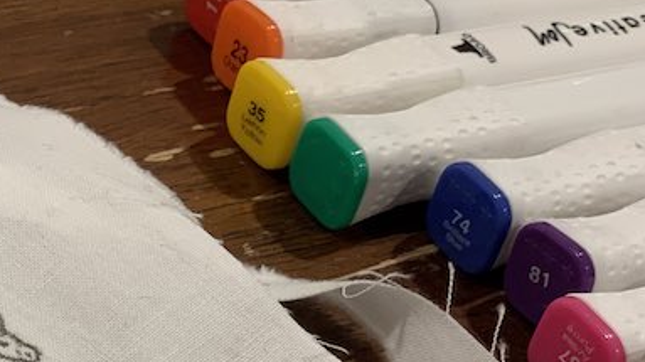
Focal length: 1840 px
Judge whether the pink marker cap near (576, 356) lies more than 700 mm away from the camera.
(A) No (B) Yes
A

Which object has the greater depth, point (96, 352) or the yellow marker cap near (265, 115)?
(A) point (96, 352) (B) the yellow marker cap near (265, 115)
B

Tell me how far into the scene the green marker cap near (329, 174) sits, measured from the camera.
(A) 185 mm (B) 320 mm
B

i need the depth for the purple marker cap near (546, 268)
(A) 456 mm (B) 1011 mm (C) 307 mm (D) 679 mm
C

Checking: how far is the green marker cap near (329, 174) from the yellow marker cap near (265, 115)?
(A) 80 mm (B) 39 mm (C) 19 mm (D) 164 mm
C

Between point (105, 26) and point (34, 137), what's closest to the camera?
(A) point (105, 26) (B) point (34, 137)
B

how far away is the blue marker cap near (469, 218) from the camera in this shot
(A) 220 mm (B) 456 mm (C) 317 mm
C

does the camera sit more than 220 mm from point (617, 271)
(A) No (B) Yes
B

